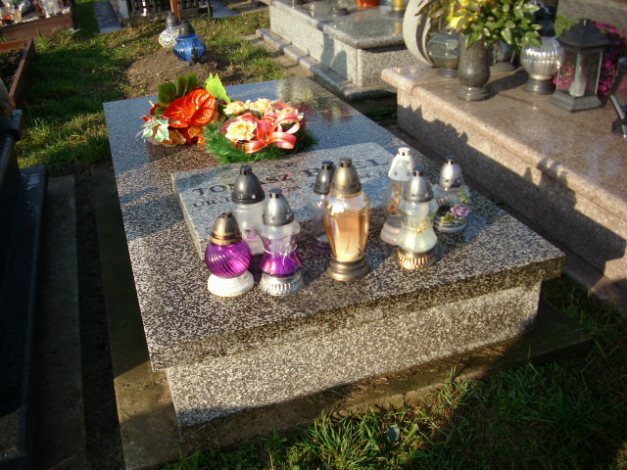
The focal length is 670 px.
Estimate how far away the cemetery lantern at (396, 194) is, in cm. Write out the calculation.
Edge pixels: (406, 146), (384, 242)
Physical size ≈ 25.8 cm
Size in the image = √((406 − 384)² + (242 − 146)²) = 98 px
Depth = focal length × physical size / size in the image = 670 × 25.8 / 98 = 176.4 cm
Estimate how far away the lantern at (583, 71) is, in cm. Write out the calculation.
Edge pixels: (585, 19), (574, 112)
Physical size ≈ 35.6 cm
Size in the image = √((585 − 574)² + (112 − 19)²) = 94 px
Depth = focal length × physical size / size in the image = 670 × 35.6 / 94 = 253.7 cm
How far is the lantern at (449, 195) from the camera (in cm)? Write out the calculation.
Edge pixels: (450, 157), (452, 233)
Physical size ≈ 20.8 cm
Size in the image = √((452 − 450)² + (233 − 157)²) = 76 px
Depth = focal length × physical size / size in the image = 670 × 20.8 / 76 = 183.4 cm
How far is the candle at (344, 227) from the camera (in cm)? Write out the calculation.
Edge pixels: (347, 158), (346, 282)
Physical size ≈ 30.6 cm
Size in the image = √((347 − 346)² + (282 − 158)²) = 124 px
Depth = focal length × physical size / size in the image = 670 × 30.6 / 124 = 165.3 cm
